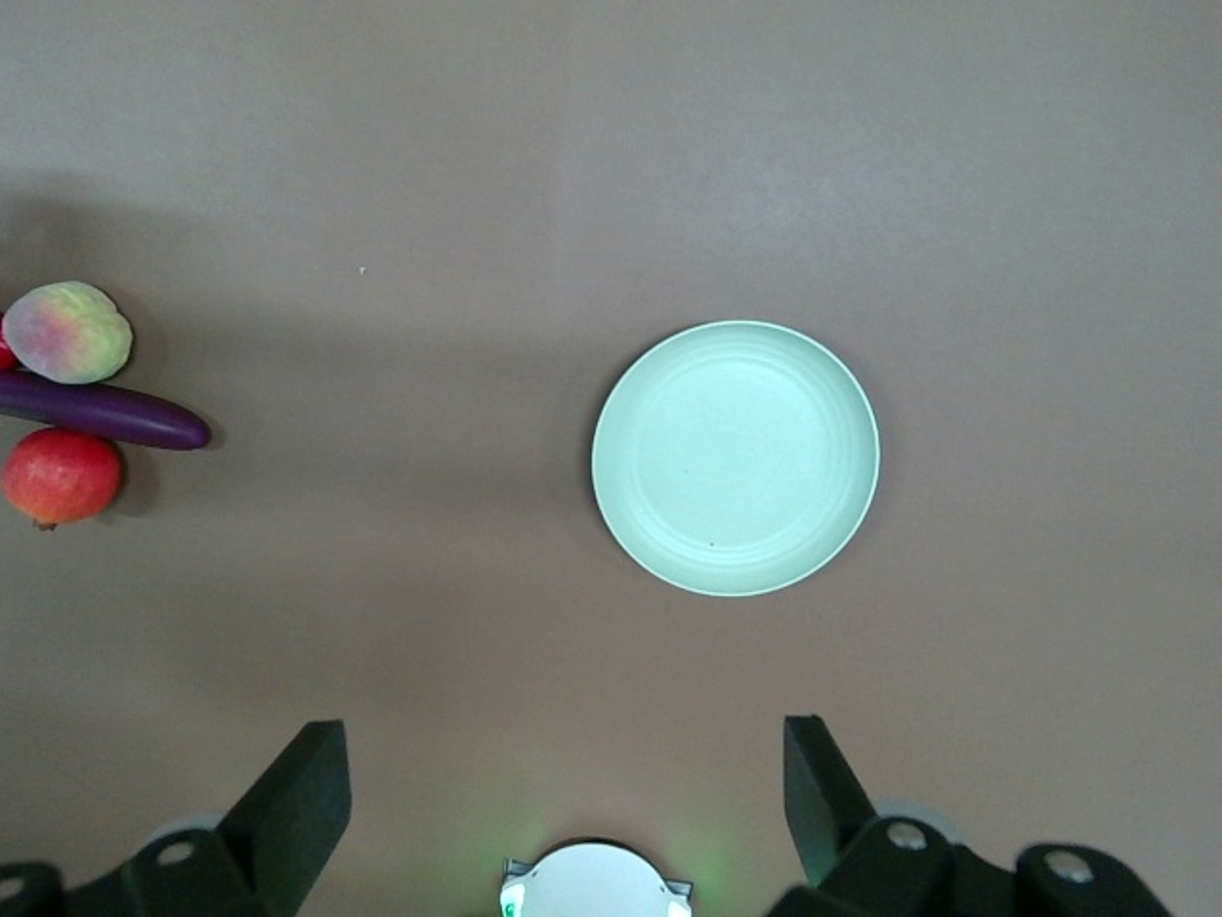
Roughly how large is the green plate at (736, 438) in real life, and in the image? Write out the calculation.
Physical size ≈ 22.8 cm
Edges: (592, 458), (879, 458)
Size in pixels = 879 - 592 = 287 px
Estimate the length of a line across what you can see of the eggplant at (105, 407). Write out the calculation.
Physical size ≈ 4.0 cm
Edges: (99, 434), (110, 386)
Size in pixels = sqrt((110 - 99)^2 + (434 - 386)^2) = 49 px
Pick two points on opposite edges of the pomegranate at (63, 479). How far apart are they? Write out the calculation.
Physical size ≈ 7.6 cm
Edges: (46, 428), (77, 518)
Size in pixels = sqrt((77 - 46)^2 + (518 - 428)^2) = 95 px
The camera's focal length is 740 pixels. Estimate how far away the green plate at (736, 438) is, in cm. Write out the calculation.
Depth = focal length * physical size / size in pixels = 740 * 22.8 / 287 = 58.8 cm
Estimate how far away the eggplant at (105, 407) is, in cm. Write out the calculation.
Depth = focal length * physical size / size in pixels = 740 * 4.0 / 49 = 60.4 cm
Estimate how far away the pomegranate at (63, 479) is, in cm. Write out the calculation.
Depth = focal length * physical size / size in pixels = 740 * 7.6 / 95 = 59.2 cm
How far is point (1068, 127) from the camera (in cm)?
53.2
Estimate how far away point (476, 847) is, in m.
0.72
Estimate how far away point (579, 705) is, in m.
0.68
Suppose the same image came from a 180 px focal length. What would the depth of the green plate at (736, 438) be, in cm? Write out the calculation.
Depth = focal length * physical size / size in pixels = 180 * 22.8 / 287 = 14.3 cm
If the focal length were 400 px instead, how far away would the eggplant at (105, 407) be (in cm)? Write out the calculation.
Depth = focal length * physical size / size in pixels = 400 * 4.0 / 49 = 32.7 cm
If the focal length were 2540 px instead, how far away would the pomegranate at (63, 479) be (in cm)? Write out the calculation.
Depth = focal length * physical size / size in pixels = 2540 * 7.6 / 95 = 203.2 cm
